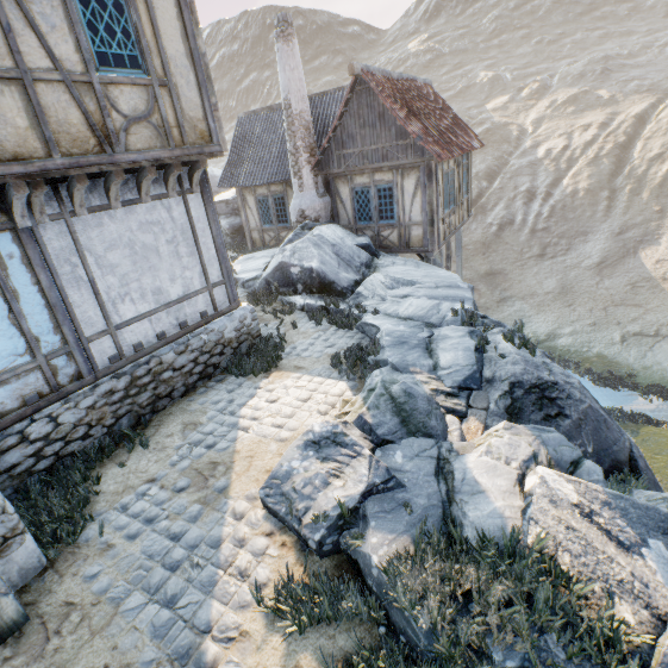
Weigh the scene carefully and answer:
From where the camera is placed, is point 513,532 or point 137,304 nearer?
point 513,532

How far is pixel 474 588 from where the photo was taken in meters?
3.27

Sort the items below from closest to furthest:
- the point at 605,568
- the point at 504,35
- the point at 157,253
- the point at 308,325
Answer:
the point at 605,568, the point at 157,253, the point at 308,325, the point at 504,35

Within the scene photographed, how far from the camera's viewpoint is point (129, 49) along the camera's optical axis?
4.99 metres

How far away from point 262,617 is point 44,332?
458 centimetres

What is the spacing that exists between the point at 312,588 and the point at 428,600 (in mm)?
1002

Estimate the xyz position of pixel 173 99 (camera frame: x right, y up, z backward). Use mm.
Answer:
(-2464, 3594, -5568)

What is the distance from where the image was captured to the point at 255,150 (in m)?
16.4

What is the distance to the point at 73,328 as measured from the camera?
546 centimetres

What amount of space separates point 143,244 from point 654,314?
96.1 feet

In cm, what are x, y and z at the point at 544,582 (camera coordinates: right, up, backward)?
(167, -197, -320)

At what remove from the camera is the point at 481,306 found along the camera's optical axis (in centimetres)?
2926

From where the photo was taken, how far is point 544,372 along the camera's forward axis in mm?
6006

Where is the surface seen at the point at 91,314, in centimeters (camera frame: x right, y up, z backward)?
(-370, 30, -567)

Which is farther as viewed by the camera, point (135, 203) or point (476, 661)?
point (135, 203)

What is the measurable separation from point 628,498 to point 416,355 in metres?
3.41

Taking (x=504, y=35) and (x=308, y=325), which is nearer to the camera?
(x=308, y=325)

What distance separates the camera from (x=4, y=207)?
4.61m

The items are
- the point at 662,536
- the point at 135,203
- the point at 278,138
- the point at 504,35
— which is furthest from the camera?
the point at 504,35

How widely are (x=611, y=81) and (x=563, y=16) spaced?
3788 cm

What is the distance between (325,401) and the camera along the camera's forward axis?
630 centimetres

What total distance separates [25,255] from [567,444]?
7.15 meters

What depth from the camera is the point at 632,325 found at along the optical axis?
79.2 ft
